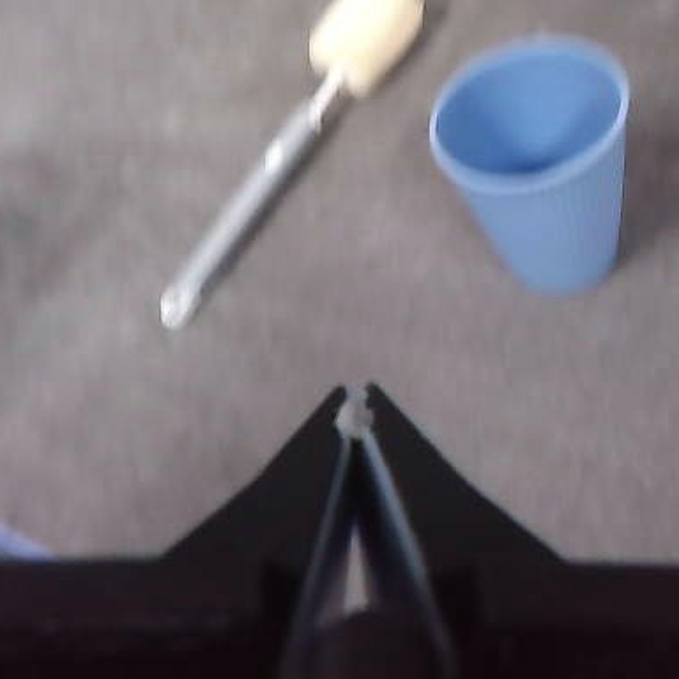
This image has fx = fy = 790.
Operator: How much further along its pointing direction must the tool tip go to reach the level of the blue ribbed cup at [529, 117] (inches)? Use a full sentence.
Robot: Along the gripper's pointing direction, the blue ribbed cup at [529, 117] lies ahead of the fingertips by 10.4 inches.
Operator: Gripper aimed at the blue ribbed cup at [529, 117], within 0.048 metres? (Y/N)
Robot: N.
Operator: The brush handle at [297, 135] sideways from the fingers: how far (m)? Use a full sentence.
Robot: To line the gripper up with the brush handle at [297, 135], it needs to move 0.037 metres left.
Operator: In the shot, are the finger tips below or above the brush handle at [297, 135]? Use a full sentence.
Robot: In the shot, the finger tips are below the brush handle at [297, 135].
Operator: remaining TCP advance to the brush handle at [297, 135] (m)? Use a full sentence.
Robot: The axial distance from the jaws to the brush handle at [297, 135] is 0.387 metres.
